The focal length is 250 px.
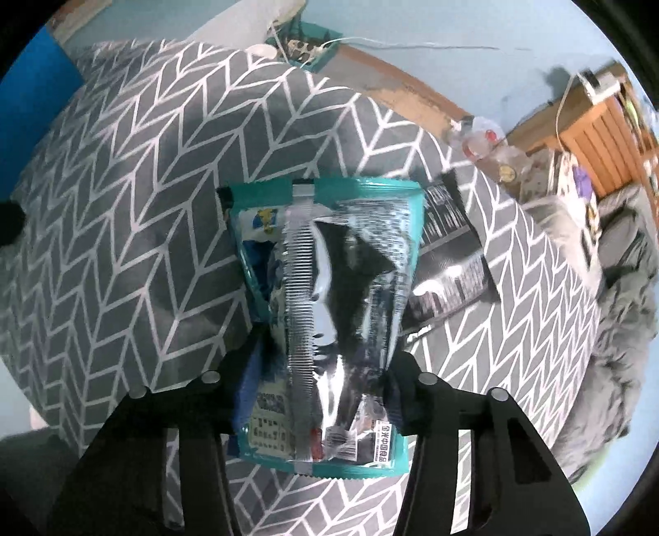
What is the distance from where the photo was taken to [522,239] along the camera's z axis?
0.598ft

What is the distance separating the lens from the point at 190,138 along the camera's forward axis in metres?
0.155

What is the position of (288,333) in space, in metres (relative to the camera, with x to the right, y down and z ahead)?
(-0.011, 0.024, 0.089)

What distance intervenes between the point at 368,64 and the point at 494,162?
2.527ft

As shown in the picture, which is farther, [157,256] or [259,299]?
[157,256]

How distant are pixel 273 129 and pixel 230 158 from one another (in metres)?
0.038

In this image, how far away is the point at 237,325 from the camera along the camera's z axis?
14.7 centimetres

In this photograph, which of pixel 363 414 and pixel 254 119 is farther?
pixel 254 119

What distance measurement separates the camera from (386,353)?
89 millimetres

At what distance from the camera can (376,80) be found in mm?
964

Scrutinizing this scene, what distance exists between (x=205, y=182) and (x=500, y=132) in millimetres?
1336

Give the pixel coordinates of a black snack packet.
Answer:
(449, 251)

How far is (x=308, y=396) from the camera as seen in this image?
0.088 metres

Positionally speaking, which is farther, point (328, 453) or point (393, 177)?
point (393, 177)

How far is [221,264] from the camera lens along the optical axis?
14.9cm

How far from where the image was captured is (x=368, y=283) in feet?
0.291

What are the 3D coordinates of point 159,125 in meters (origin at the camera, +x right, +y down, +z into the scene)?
(-0.128, -0.115, 0.151)

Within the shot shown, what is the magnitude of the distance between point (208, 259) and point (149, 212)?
59mm

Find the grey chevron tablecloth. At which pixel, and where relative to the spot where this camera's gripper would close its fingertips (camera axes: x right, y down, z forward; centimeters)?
[123,205], offset (-14.4, -8.2, 1.3)
